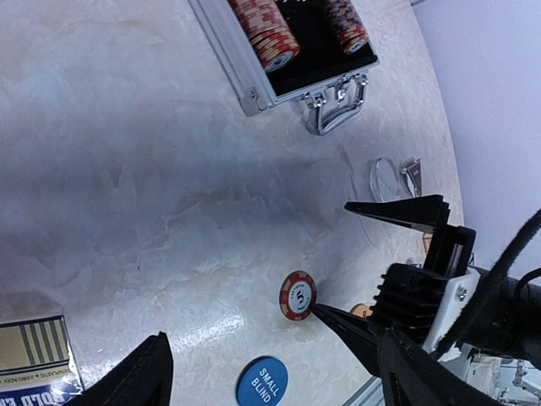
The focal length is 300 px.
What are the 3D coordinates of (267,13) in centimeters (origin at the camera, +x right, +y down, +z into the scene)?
(-0.3, -13.3, 18.1)

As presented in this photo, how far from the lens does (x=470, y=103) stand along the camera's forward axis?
0.616m

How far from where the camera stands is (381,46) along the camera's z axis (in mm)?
405

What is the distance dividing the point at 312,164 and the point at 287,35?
0.370 feet

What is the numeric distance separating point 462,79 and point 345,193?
0.621m

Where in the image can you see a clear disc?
[385, 179]

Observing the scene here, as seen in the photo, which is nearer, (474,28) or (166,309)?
(166,309)

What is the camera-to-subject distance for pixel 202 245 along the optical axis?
0.601 feet

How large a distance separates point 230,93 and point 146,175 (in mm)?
89

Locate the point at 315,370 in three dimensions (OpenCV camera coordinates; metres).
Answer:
(0.040, 0.152, 0.240)

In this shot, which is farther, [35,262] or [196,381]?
[196,381]

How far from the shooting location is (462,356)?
59.4 centimetres

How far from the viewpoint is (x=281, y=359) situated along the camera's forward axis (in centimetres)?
21.6

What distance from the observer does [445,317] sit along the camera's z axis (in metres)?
0.113

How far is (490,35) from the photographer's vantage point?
533mm

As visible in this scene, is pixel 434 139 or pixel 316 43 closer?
pixel 316 43

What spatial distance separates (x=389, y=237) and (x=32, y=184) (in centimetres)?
35.1

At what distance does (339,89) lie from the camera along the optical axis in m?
0.257
